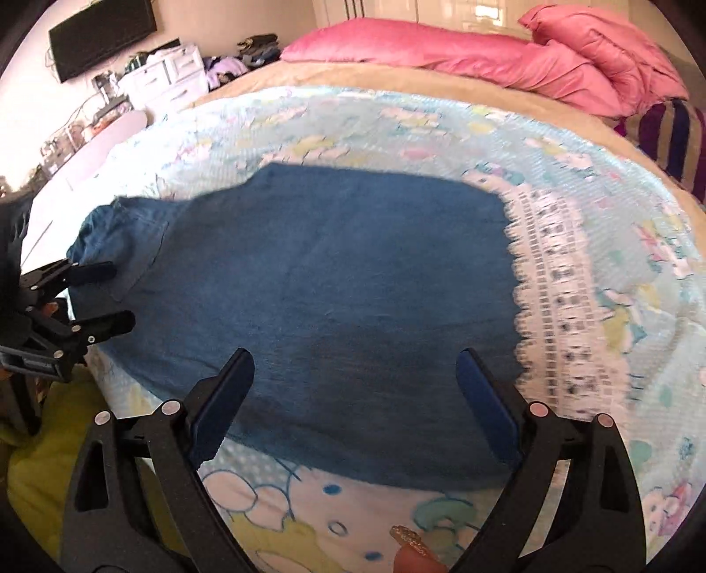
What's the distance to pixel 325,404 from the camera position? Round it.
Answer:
Its depth is about 0.12 m.
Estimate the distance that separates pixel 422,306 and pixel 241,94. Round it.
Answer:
Somewhere around 0.83 m.
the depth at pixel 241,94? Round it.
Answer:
The camera is 0.62 m from pixel 241,94.
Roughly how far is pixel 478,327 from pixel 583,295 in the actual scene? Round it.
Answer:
My estimate is 0.08 m.
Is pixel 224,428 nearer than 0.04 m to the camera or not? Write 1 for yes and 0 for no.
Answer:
0
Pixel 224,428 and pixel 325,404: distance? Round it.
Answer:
Approximately 0.05 m.
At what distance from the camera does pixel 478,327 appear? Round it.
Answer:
Its depth is about 0.13 m.
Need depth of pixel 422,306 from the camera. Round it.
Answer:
Looks like 0.14 m.
